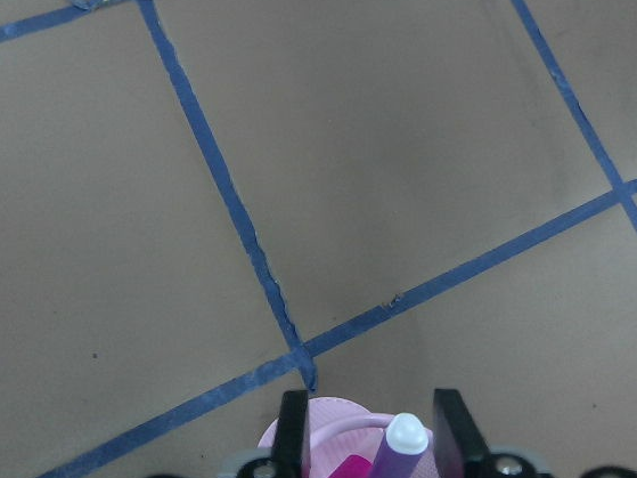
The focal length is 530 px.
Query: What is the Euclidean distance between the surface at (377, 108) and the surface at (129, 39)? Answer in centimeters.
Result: 15.7 cm.
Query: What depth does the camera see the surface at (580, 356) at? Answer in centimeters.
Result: 33.0 cm.
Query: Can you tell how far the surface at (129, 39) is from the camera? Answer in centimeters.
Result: 31.6 cm.
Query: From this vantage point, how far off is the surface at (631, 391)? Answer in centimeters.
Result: 33.2 cm.
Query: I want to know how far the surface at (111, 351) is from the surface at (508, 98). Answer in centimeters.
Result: 29.4 cm.
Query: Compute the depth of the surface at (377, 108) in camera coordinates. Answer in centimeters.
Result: 33.6 cm.
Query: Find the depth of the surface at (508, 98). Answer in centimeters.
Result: 35.3 cm.
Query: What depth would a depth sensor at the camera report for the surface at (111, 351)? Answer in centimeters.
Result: 28.6 cm.
